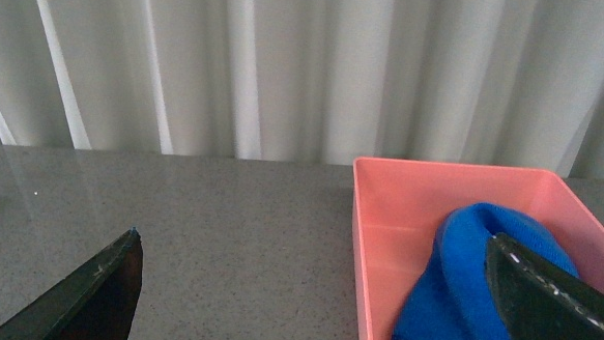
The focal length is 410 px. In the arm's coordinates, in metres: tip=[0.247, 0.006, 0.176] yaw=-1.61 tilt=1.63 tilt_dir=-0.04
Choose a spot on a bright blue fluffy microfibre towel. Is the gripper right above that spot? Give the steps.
Bright blue fluffy microfibre towel: at (451, 333)
Spot straight below the gripper: below the picture
Error right in the picture: about 0.158 m
Error up in the picture: about 0.191 m
Picture right, in the arm's axes = (cos(yaw), sin(yaw)) = (cos(-1.61), sin(-1.61)) = (-0.039, -0.999)
Picture up, in the arm's axes = (-sin(yaw), cos(yaw)) = (0.999, -0.039)
Move = error right * picture right + error up * picture up = 0.158 * (-0.039, -0.999) + 0.191 * (0.999, -0.039) = (0.185, -0.165) m
Goal = tip + move = (0.247, 0.006) + (0.185, -0.165) = (0.432, -0.159) m
Length of the move = sqrt(0.185^2 + (-0.165)^2) = 0.248 m
Lined up (within 0.02 m)? 0.248 >= 0.02, so no
